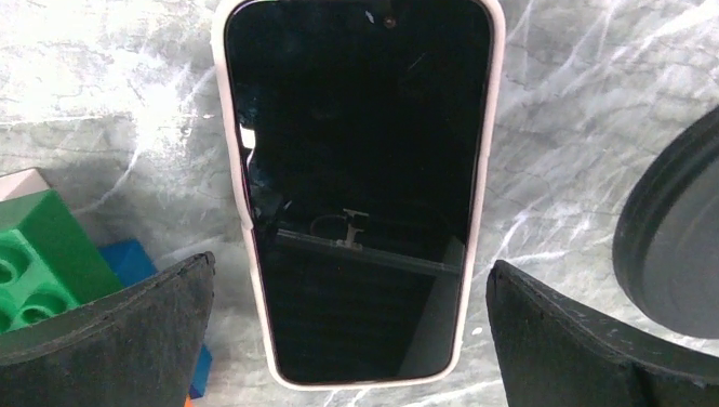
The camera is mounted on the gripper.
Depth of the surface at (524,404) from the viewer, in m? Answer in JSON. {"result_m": 0.11}
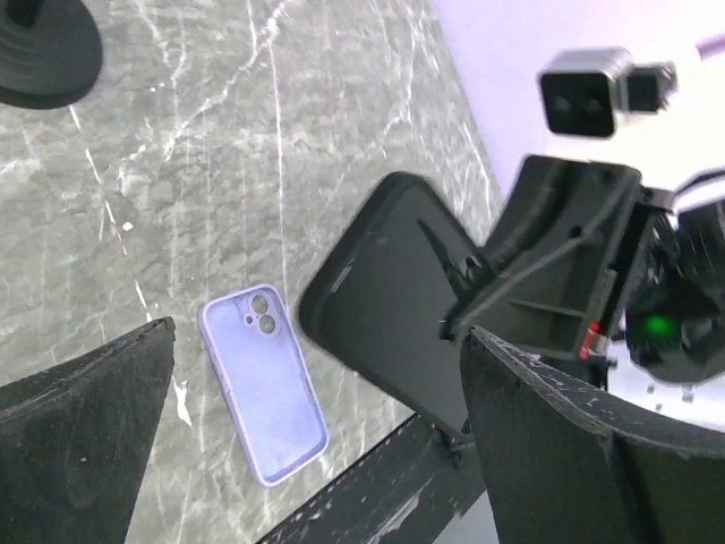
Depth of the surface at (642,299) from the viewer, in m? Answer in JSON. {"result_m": 0.32}
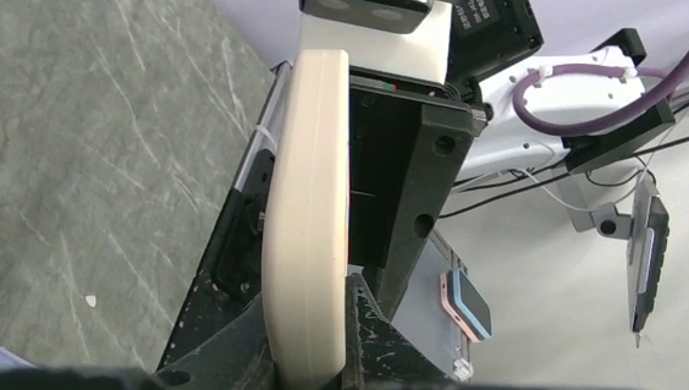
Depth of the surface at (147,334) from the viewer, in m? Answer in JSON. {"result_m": 0.41}
